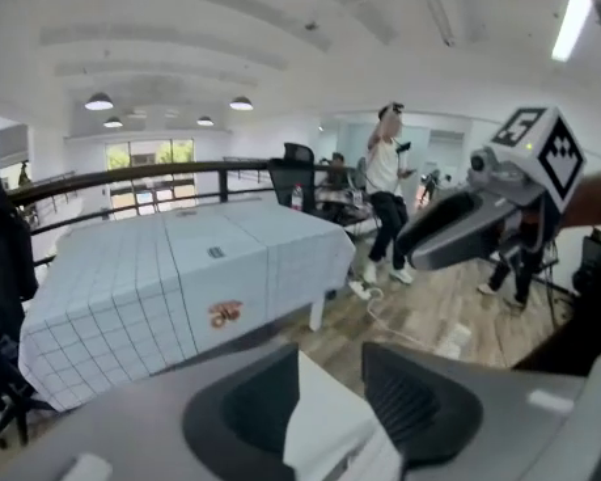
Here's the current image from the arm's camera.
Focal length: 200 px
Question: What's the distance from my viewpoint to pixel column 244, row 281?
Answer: 26.3 inches.

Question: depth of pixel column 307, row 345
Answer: 44.2 inches.

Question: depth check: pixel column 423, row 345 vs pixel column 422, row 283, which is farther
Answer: Pixel column 422, row 283.

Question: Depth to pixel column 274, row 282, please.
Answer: 30.3 inches.

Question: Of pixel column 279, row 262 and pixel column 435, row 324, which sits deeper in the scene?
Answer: Pixel column 435, row 324.

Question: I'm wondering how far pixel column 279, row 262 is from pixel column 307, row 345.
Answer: 26.7 inches.

